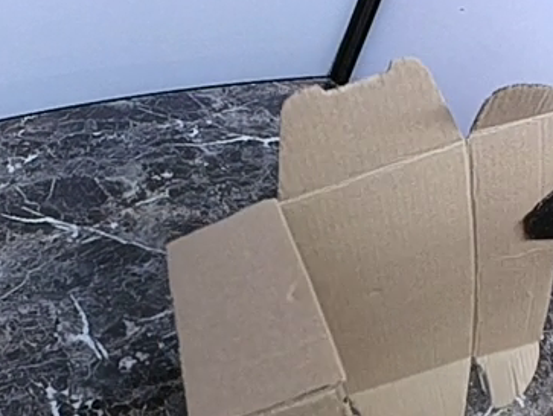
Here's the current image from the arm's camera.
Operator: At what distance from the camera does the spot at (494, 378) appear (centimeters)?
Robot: 31.7 centimeters.
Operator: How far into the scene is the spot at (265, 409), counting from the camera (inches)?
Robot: 6.2 inches.
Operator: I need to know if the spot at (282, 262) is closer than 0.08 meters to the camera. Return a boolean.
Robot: False
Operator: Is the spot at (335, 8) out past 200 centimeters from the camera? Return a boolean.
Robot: False
